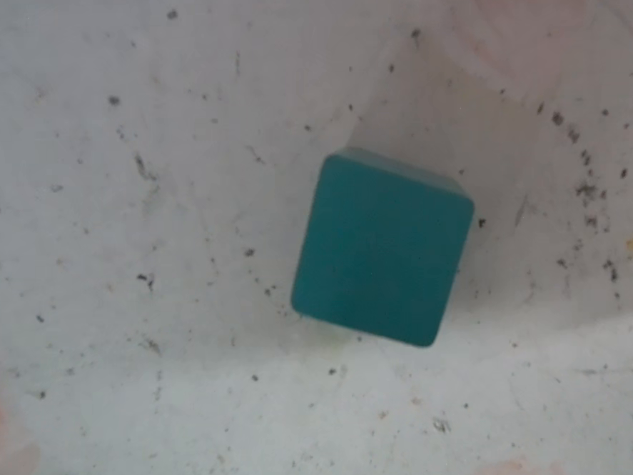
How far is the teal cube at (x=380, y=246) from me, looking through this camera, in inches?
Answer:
3.7
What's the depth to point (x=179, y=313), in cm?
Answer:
13.5
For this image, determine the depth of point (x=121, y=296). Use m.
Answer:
0.136
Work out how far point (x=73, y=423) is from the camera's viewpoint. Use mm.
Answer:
147
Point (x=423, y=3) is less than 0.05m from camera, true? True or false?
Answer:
false
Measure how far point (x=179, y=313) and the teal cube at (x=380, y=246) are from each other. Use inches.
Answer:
2.5
